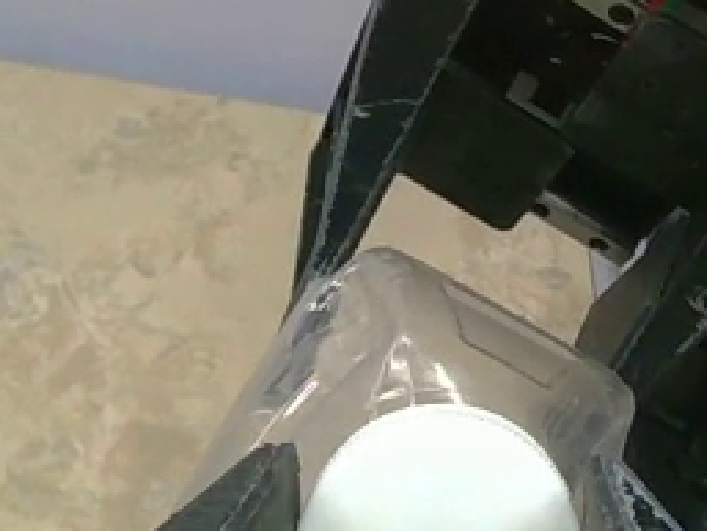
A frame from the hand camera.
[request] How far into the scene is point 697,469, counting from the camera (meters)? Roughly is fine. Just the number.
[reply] 0.54
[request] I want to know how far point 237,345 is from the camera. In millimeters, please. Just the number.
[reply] 597
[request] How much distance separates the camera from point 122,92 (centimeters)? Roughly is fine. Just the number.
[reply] 79
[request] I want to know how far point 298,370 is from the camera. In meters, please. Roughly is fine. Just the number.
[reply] 0.21
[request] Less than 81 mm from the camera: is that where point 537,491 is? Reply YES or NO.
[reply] NO
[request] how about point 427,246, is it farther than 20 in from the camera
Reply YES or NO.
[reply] YES
